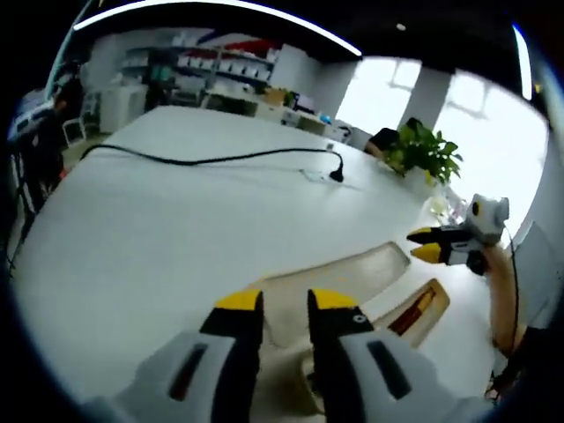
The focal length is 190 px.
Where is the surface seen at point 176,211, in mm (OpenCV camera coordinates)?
(-113, 1, 165)

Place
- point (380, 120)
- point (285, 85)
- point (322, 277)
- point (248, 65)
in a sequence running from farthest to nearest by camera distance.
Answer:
point (285, 85)
point (248, 65)
point (380, 120)
point (322, 277)

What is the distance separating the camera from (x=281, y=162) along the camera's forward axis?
0.381 m

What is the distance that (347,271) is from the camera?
181 mm

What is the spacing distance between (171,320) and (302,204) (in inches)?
8.66

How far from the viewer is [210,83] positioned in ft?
11.193

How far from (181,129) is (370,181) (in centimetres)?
57.5

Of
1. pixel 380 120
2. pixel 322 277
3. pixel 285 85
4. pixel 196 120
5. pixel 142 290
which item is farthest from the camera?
pixel 285 85

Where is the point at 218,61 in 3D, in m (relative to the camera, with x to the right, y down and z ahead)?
(-1.656, -3.569, 3.129)

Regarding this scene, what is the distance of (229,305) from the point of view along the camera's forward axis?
82 mm

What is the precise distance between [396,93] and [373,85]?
0.630 m

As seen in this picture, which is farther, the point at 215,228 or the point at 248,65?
the point at 248,65

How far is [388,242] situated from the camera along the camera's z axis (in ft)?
0.862

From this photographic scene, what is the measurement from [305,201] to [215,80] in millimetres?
4763

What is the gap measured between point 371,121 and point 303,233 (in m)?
3.555

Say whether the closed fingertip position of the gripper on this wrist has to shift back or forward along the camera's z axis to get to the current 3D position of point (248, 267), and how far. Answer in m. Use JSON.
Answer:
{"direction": "forward", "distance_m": 0.022}

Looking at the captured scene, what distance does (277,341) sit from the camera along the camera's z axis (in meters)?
0.100

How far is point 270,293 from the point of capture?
0.432 ft

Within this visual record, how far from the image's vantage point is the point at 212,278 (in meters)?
0.125

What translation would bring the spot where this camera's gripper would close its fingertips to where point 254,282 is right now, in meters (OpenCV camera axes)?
(-0.023, 0.007, 0.011)

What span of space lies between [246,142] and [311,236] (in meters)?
0.317

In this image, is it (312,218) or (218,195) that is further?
(312,218)

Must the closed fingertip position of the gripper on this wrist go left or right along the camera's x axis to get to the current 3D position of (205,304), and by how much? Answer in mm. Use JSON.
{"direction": "left", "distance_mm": 53}

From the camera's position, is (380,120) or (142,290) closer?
(142,290)

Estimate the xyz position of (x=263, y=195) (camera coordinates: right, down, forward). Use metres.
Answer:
(-0.032, -0.020, 0.248)

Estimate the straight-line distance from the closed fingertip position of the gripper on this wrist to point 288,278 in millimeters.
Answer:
27

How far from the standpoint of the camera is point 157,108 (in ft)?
1.684
